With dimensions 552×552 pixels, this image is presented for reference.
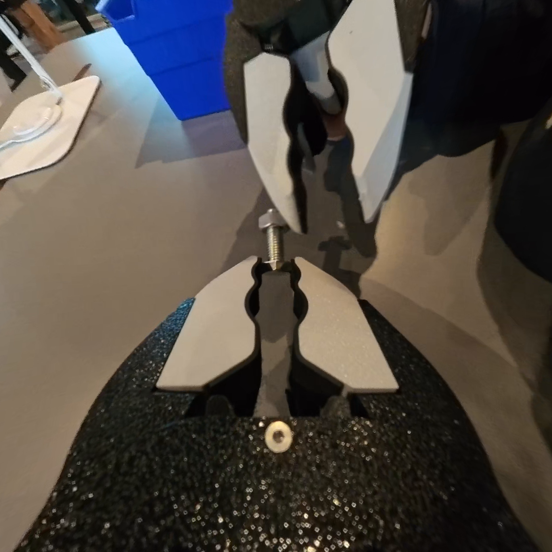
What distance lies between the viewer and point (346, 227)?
0.590 ft

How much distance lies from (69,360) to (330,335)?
20.8 centimetres

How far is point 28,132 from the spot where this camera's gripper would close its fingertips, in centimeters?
46.4

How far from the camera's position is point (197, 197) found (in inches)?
8.96

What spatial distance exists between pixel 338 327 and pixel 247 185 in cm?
18.2

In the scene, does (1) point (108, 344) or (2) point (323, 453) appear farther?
(1) point (108, 344)

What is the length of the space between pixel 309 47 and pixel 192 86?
0.190m

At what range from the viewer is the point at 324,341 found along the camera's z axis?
7.7 cm

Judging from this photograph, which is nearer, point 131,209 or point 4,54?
point 131,209

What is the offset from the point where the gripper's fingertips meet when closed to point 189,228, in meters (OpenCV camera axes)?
(-0.079, -0.034, 0.068)

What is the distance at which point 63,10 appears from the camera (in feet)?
10.311

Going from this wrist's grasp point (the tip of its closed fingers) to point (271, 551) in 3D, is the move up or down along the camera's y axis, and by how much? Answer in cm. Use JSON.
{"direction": "down", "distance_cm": 5.3}

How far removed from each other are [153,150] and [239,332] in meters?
0.294

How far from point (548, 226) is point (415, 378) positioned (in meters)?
0.118

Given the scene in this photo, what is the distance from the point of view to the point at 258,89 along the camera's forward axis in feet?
0.388

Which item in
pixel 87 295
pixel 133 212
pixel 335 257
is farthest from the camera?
pixel 133 212

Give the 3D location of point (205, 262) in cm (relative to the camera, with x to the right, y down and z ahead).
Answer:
(-5.9, -1.1, 19.2)

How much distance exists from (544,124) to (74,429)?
0.337m

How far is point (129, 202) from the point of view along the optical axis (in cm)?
24.5

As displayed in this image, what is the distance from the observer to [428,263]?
0.155 m

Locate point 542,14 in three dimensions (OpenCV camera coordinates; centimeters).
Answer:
(16.1, -15.8, 14.0)

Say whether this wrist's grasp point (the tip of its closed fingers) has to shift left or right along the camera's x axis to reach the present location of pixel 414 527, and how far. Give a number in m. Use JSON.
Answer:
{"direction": "right", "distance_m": 0.023}

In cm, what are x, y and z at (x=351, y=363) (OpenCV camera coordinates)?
(2.3, 2.6, 6.9)

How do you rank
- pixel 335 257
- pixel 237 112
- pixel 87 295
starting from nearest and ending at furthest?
pixel 237 112, pixel 335 257, pixel 87 295

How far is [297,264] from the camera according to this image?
0.385 ft

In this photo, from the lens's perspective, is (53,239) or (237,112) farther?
(53,239)

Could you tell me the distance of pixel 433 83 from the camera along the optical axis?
171 mm
